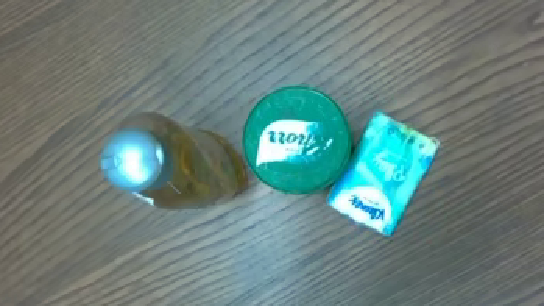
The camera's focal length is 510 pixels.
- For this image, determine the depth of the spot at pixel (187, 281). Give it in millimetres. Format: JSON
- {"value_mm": 394}
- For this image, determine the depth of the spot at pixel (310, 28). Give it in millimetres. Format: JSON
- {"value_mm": 392}
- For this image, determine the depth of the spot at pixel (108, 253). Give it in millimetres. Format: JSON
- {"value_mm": 403}
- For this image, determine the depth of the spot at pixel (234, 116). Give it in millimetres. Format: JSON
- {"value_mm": 396}
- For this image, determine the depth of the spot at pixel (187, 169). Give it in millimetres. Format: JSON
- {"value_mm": 258}
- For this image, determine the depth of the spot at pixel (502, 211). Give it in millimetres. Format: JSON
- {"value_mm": 367}
